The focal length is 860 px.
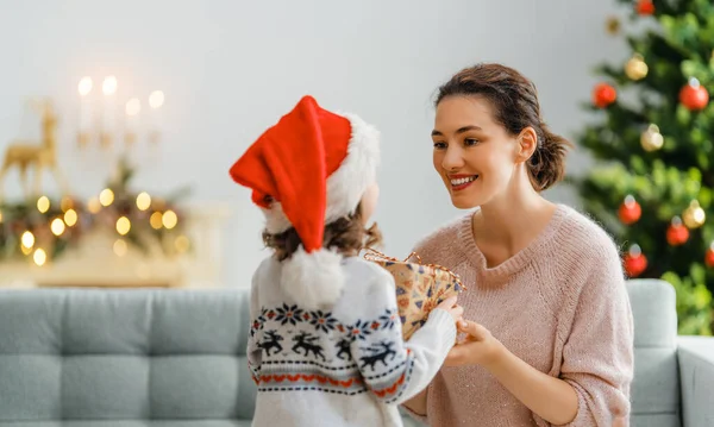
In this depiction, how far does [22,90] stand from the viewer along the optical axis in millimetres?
6055

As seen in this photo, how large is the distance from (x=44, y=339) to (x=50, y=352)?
37 mm

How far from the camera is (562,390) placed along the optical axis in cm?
159

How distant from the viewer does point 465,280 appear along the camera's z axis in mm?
1812

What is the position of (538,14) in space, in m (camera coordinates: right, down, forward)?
(1.28, -1.40, 6.06)

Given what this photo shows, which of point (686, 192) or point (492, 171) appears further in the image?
point (686, 192)

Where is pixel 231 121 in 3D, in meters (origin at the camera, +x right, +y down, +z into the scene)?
(-0.89, -0.65, 6.08)

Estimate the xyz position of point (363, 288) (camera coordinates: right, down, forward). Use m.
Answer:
(0.01, 0.12, 1.34)

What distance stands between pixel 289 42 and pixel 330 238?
4.94m

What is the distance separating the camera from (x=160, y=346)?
2168 millimetres

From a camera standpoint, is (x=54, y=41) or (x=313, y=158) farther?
(x=54, y=41)

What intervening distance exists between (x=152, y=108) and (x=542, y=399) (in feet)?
16.2

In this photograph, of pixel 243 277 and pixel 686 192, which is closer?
pixel 686 192

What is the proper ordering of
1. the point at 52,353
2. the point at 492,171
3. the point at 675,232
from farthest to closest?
the point at 675,232 → the point at 52,353 → the point at 492,171

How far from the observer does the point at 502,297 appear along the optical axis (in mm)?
1748

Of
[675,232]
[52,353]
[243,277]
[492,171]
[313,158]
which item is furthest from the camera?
[243,277]

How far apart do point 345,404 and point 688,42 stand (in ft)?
10.7

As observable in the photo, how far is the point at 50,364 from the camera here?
213 cm

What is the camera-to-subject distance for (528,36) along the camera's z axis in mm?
6047

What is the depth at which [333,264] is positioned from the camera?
1320 mm

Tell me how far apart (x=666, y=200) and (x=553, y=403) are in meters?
2.67

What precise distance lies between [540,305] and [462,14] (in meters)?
4.73

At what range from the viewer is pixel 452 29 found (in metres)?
6.13
